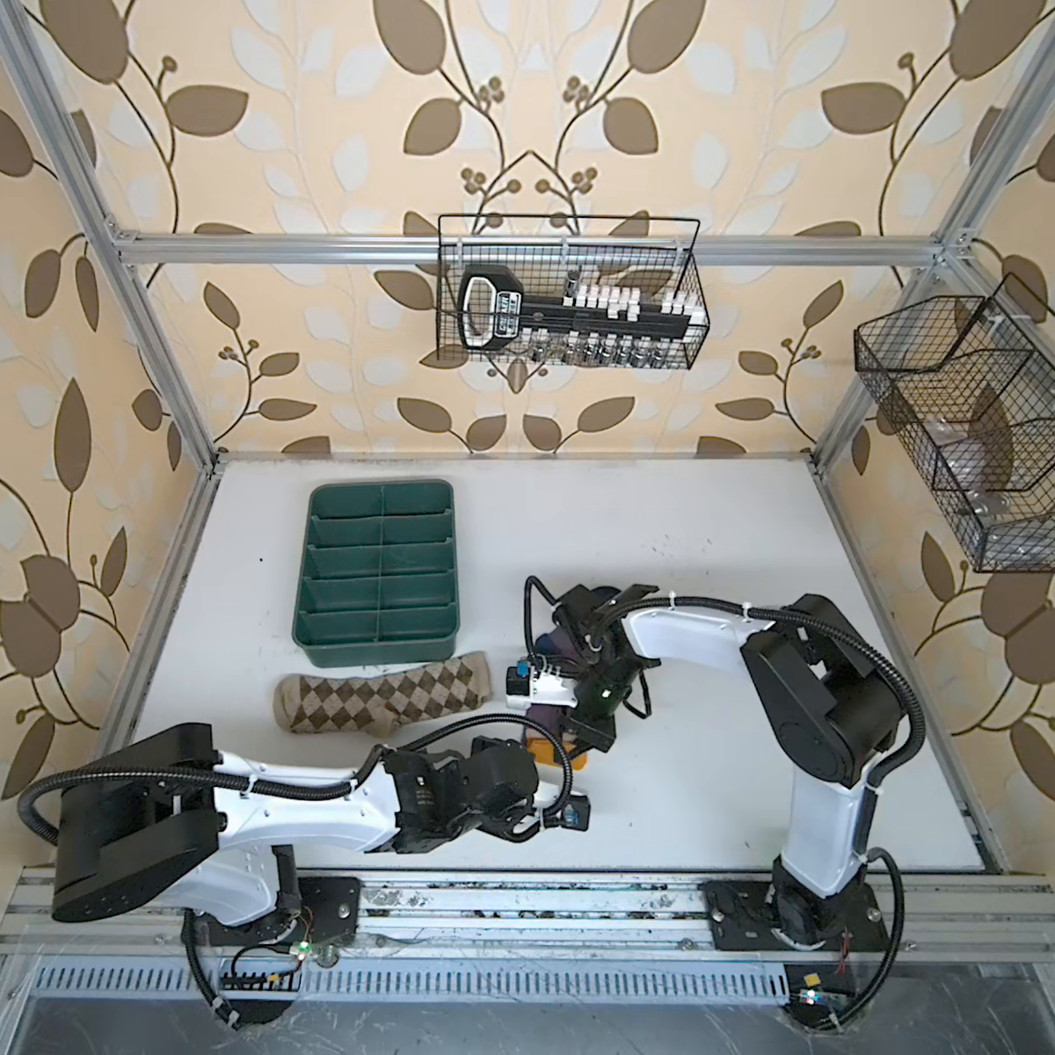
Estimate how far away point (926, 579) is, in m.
0.997
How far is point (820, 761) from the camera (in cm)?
50.8
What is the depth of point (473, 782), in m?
0.615
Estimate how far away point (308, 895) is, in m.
0.758
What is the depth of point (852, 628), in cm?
54.0
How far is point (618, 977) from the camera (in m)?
0.715
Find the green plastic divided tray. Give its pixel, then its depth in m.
(377, 583), 0.970 m
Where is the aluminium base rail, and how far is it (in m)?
(326, 938), 0.732 m
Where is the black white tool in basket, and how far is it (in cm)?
(495, 312), 85.1 cm
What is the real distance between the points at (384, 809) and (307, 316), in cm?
77.1
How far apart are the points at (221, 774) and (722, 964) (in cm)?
61.6
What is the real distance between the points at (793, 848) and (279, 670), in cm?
69.0
